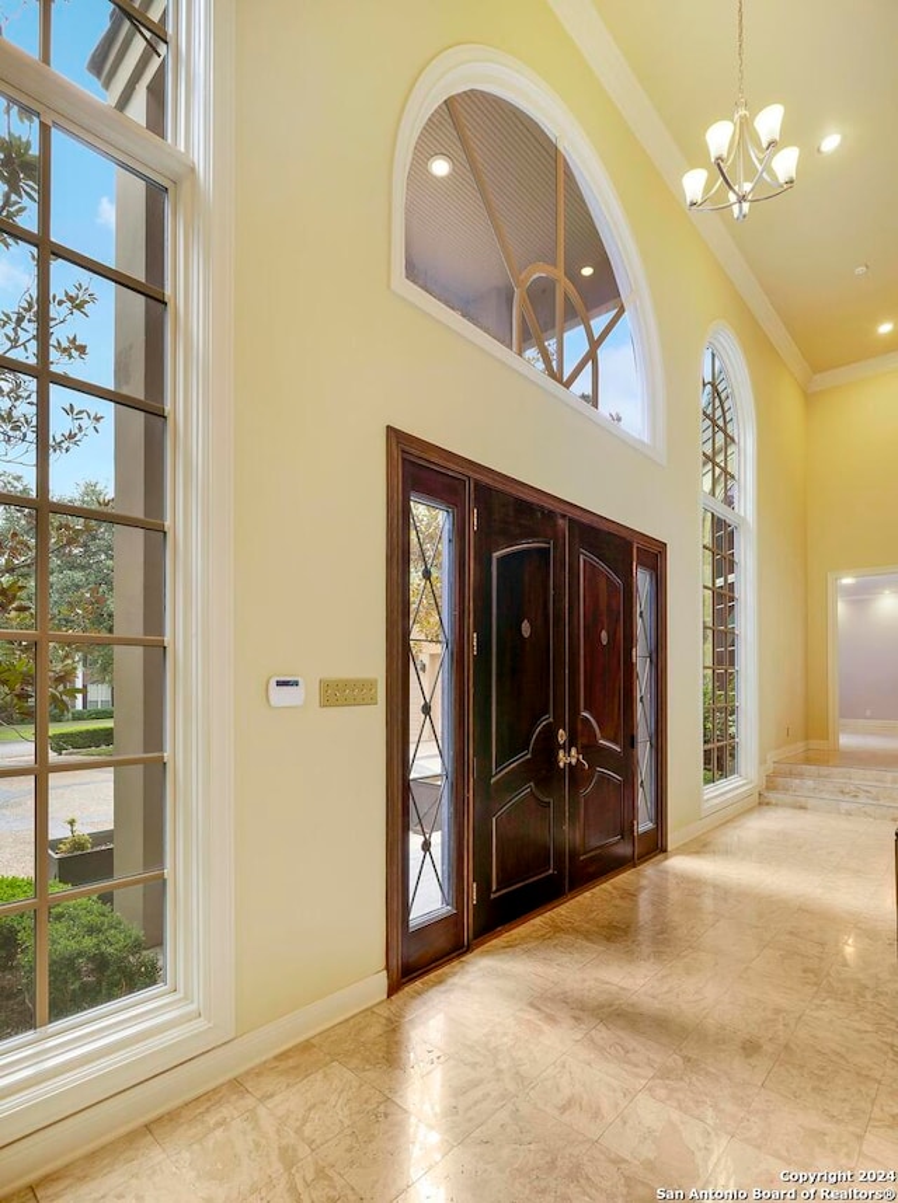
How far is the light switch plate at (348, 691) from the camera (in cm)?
244.5
